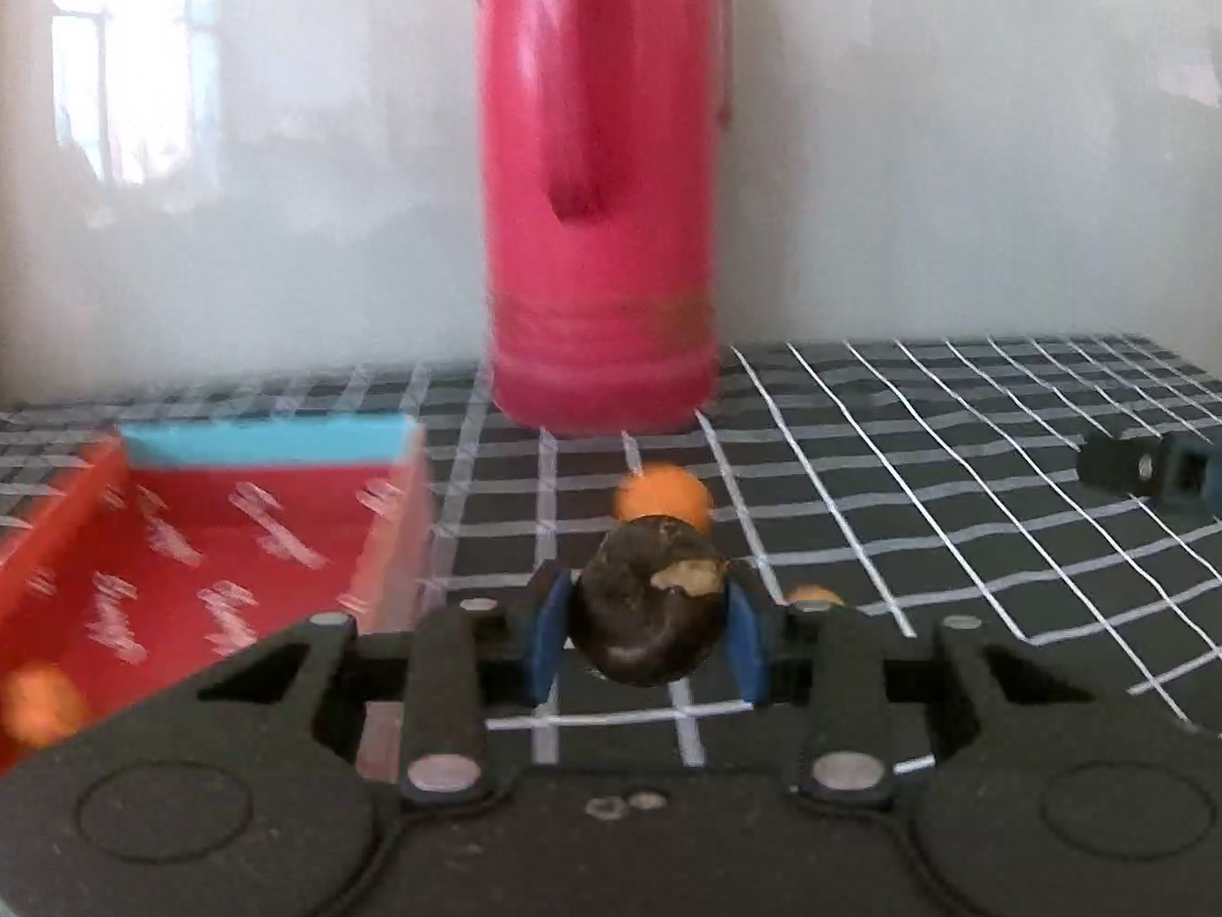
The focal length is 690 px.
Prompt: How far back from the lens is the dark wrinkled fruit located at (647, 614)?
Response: 12.1 cm

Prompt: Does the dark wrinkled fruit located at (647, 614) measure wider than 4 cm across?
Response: No

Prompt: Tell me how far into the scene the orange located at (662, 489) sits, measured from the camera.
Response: 28.3 cm

